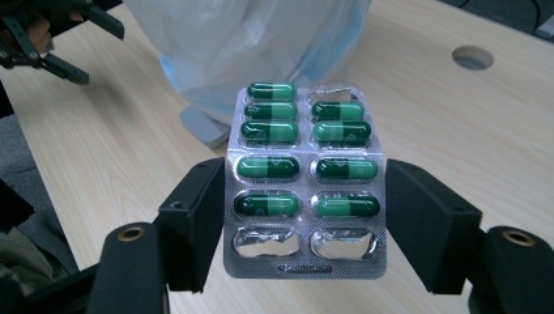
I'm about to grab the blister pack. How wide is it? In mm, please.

The blister pack is roughly 48 millimeters across.

